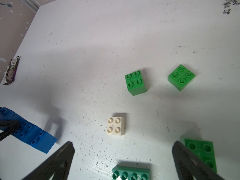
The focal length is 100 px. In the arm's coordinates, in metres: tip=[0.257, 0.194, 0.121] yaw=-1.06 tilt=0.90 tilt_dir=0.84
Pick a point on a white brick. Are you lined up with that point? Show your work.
White brick: pixel (115, 126)
Spot straight below the gripper: (145, 139)
Error right in the picture ≈ -0.052 m
Error up in the picture ≈ 0.021 m
Picture right, in the arm's axes = (cos(yaw), sin(yaw)) = (cos(-1.06), sin(-1.06)) = (0.489, -0.872)
Picture up, in the arm's axes = (-sin(yaw), cos(yaw)) = (0.872, 0.489)
Move = error right × picture right + error up × picture up = -0.052 × (0.489, -0.872) + 0.021 × (0.872, 0.489) = (-0.007, 0.056) m
New position = tip + move = (0.257, 0.194) + (-0.007, 0.056) = (0.250, 0.250) m
Distance to move = √((-0.007)² + 0.056²) = 0.056 m
Lined up (within 0.02 m)? 0.056 ≥ 0.02, so no
